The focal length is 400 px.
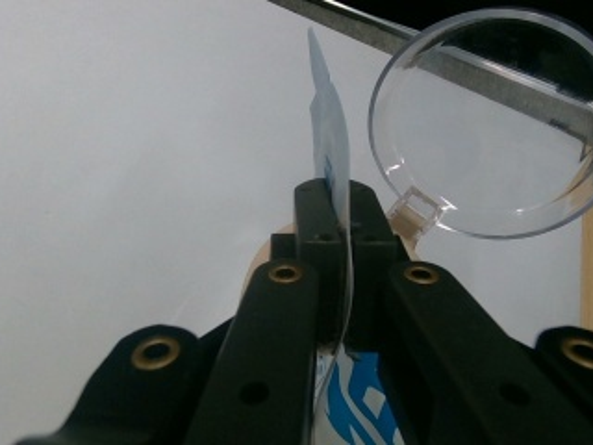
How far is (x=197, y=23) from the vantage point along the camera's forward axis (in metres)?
0.345

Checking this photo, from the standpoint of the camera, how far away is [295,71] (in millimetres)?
339

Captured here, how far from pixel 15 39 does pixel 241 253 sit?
23.9cm

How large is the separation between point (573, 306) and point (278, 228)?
21.8 cm

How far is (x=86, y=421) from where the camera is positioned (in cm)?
5.0

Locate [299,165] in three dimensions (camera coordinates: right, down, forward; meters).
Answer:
(0.002, -0.041, 0.295)

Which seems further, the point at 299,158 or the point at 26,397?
the point at 299,158

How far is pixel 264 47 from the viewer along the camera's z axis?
1.134 feet

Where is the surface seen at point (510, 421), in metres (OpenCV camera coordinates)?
(0.026, 0.024, 0.047)

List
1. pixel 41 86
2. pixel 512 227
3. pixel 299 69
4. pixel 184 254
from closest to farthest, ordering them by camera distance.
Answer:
pixel 512 227 → pixel 184 254 → pixel 41 86 → pixel 299 69

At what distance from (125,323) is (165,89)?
176 millimetres

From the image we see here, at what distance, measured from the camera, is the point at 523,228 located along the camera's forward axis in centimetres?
14.1

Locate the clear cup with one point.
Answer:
[503,119]

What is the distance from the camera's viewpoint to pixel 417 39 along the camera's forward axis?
125 millimetres

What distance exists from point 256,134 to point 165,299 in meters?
0.137

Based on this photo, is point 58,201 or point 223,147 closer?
point 58,201

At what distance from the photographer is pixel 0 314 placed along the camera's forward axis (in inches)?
8.52

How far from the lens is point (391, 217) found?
174mm
